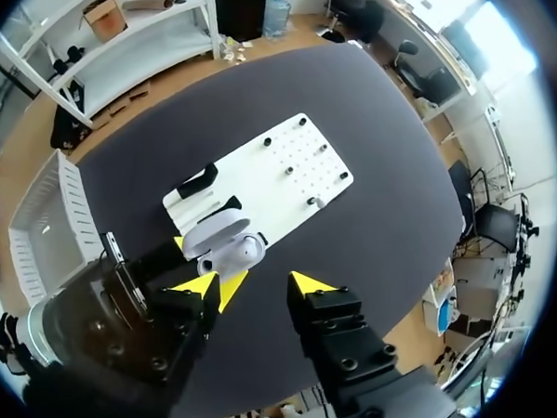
1. I'd like the distance from the camera to the case seen at (x=227, y=251). Tell me briefly.
Roughly 12.5 centimeters from the viewpoint.
2. Measure the spot at pixel (x=350, y=298) to the case seen at (x=227, y=251), straight line. Answer in a sentence.
They're about 8.2 centimeters apart.
3. what is distance of the spot at pixel (x=272, y=251) to the camera
Answer in a sentence.
That's 30.3 centimeters.
4. Can you tell me which is farther away, the spot at pixel (x=350, y=298) or the spot at pixel (x=238, y=340)? Answer in a sentence.
The farther one is the spot at pixel (x=238, y=340).
5. What's the as-the-crow-flies distance from the spot at pixel (x=199, y=214) to the spot at pixel (x=167, y=314)? Tell me briefly.
23.4 centimeters or so.
6. Order the spot at pixel (x=247, y=333) and the spot at pixel (x=342, y=252) by distance to the camera: which is closest? Answer in a sentence.
It looks like the spot at pixel (x=247, y=333) is nearer.
7. Which one's nearer, the spot at pixel (x=199, y=214) or the spot at pixel (x=167, y=314)? Tell me briefly.
Closer: the spot at pixel (x=167, y=314)
